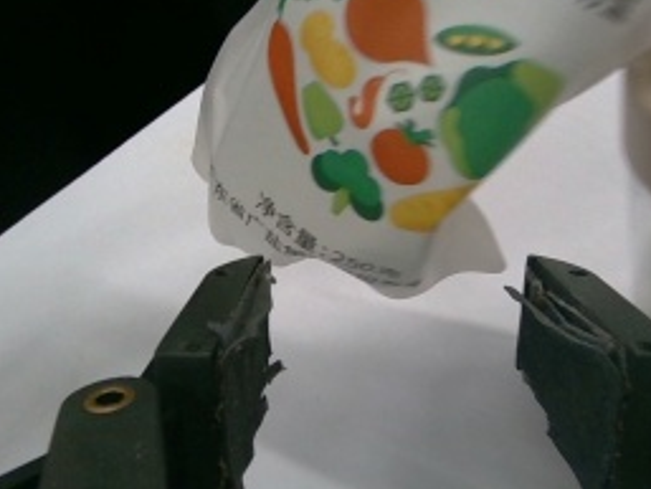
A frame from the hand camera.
Which one's nearer, the point at 6,292 or the point at 530,452? point at 530,452
How far away does the point at 64,368 sit from the point where this was shot? Report lengths in cm. 24.8
Does the point at 490,348 sit beyond the 10 cm mark from the camera? (Y/N) Y.
Distance from the point at 41,452 to the point at 6,292? Report lengths in cm. 14.7
Give me the direct distance from the point at 439,459 to the point at 490,348. Report lengths in cm. 4.1
what is distance of the point at 439,459 to the camera
Report lengths in cm. 15.0
Using depth, how far is the point at 72,234 from the point at 64,368? Report lengths in cm. 13.0
